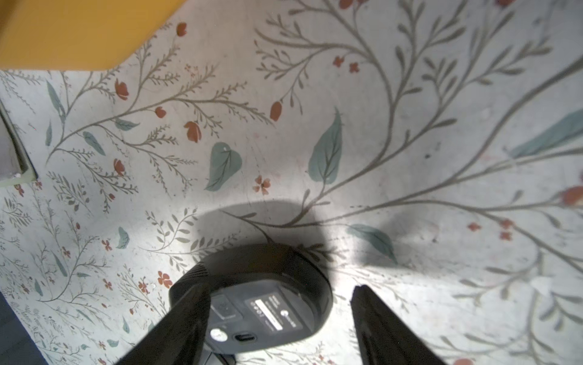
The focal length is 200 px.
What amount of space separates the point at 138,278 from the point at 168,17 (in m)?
0.200

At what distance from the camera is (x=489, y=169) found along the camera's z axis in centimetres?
7.8

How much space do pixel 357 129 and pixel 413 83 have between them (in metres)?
0.025

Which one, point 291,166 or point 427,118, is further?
point 291,166

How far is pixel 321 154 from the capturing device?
0.098 meters

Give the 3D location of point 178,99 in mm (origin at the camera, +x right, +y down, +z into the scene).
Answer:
(-59, -42, 116)

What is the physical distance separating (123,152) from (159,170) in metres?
0.033

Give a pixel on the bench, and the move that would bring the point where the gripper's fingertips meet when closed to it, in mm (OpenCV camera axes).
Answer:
(410, 142), offset (52, -65, -11)

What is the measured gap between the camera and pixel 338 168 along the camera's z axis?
97 millimetres

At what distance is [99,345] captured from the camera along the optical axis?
279 mm

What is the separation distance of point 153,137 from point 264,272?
0.344 feet

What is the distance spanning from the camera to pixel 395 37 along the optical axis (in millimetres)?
76

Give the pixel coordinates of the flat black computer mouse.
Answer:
[262, 303]

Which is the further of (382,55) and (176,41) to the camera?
(176,41)

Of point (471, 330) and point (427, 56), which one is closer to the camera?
point (427, 56)

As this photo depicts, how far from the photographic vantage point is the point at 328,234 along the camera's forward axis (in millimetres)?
110

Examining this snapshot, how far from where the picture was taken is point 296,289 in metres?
0.099

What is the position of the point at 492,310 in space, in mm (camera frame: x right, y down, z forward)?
(95, 56, 93)

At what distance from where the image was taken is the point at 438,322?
103mm
